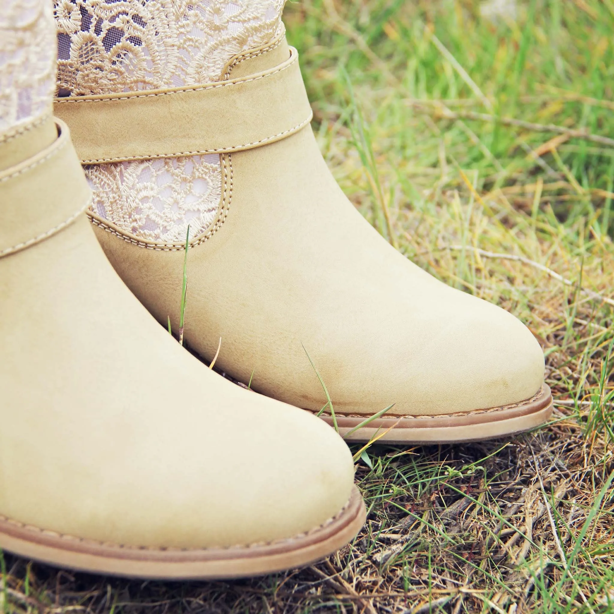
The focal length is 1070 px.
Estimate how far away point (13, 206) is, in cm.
38.2
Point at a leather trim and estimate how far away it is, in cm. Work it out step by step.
Position in the image: (190, 117)
Edge pixels: (72, 134), (308, 100)
Span in pixels = √((308 - 72)² + (134 - 100)²) = 238 px
Physical span ≈ 10.0 cm
Depth = focal length · physical span / span in pixels = 1070 · 10.0 / 238 = 45.0 cm
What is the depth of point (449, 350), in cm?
46.4
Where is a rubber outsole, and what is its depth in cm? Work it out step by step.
Position in the image: (451, 424)
Edge pixels: (340, 433), (550, 415)
Span in pixels = √((550 - 340)² + (433 - 415)²) = 211 px
Physical span ≈ 9.1 cm
Depth = focal length · physical span / span in pixels = 1070 · 9.1 / 211 = 46.1 cm
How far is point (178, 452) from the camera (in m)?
0.39
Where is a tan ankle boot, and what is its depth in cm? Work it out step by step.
Position in the image: (305, 271)
Edge pixels: (70, 97), (508, 433)
Span in pixels = √((508 - 70)² + (433 - 97)²) = 552 px
Physical span ≈ 23.8 cm
Depth = focal length · physical span / span in pixels = 1070 · 23.8 / 552 = 46.1 cm
